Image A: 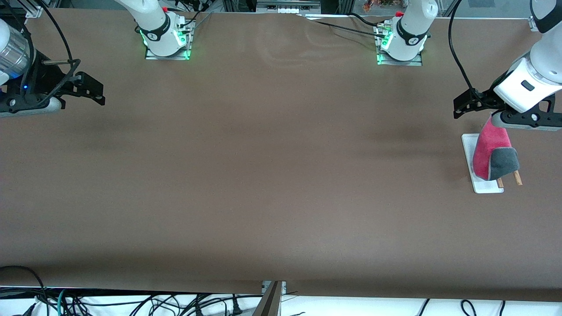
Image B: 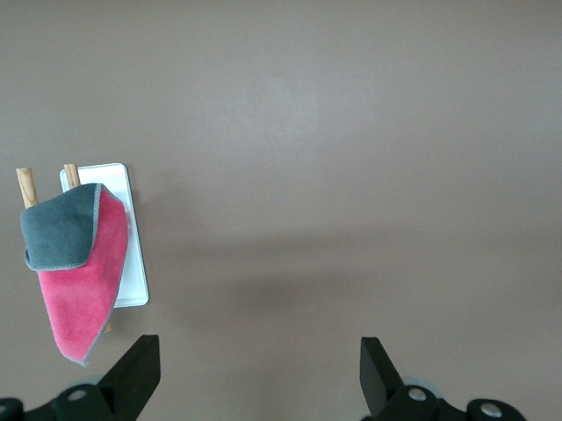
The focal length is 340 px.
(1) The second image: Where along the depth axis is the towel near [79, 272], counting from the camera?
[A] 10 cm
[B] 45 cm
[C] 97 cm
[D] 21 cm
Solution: B
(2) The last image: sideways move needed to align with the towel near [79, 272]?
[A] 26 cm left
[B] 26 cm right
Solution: A
